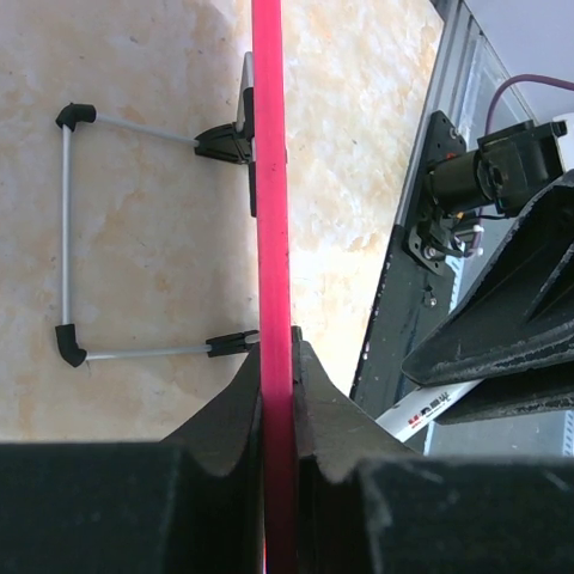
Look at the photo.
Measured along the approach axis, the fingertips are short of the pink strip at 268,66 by 25 mm.
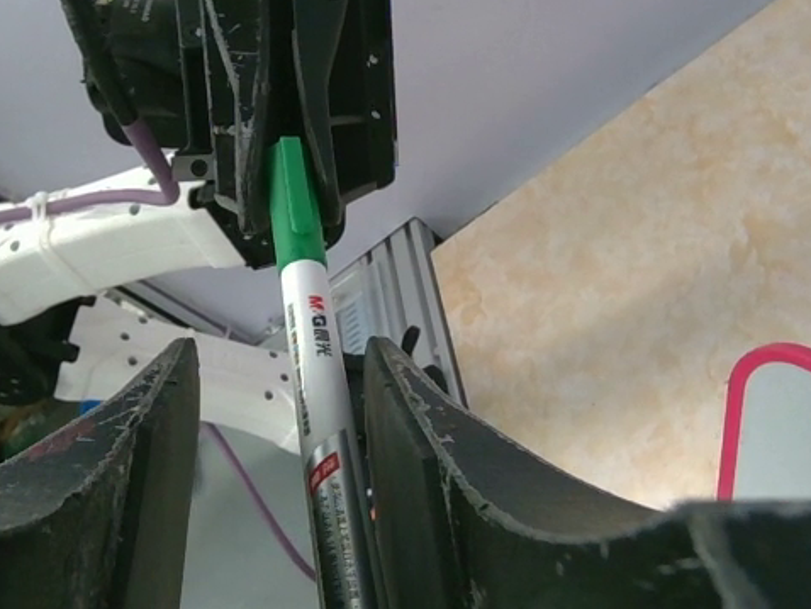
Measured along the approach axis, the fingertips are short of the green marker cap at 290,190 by 38 mm.
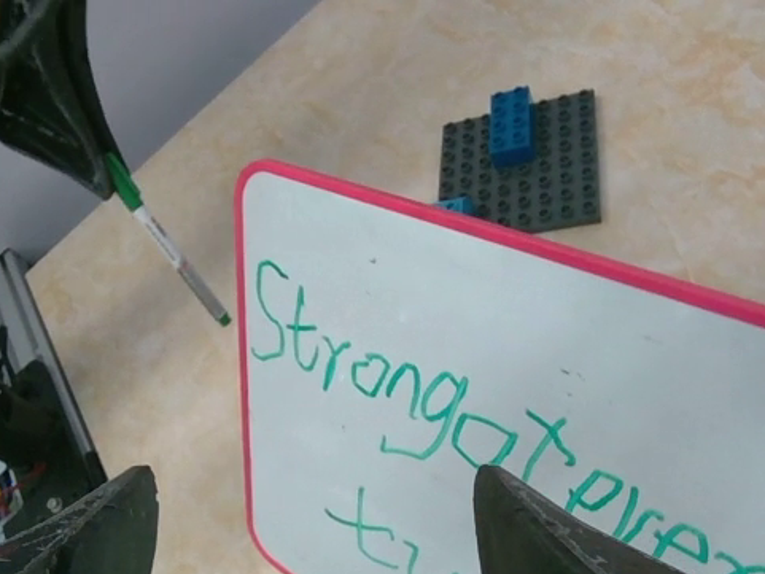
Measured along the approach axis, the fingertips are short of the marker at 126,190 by 313 mm.
